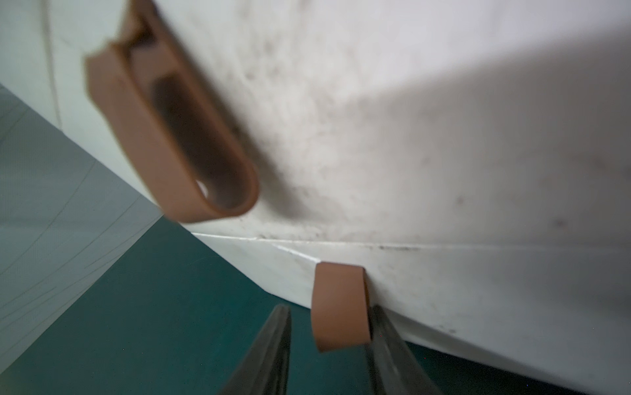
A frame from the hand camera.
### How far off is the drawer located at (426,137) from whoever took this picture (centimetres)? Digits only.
3.9

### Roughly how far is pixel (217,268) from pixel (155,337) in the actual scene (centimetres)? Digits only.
7.7

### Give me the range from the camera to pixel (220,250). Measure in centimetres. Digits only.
14.8

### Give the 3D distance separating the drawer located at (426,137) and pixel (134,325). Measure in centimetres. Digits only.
33.7

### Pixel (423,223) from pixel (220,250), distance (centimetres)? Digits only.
13.4

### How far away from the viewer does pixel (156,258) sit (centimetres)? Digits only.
33.9

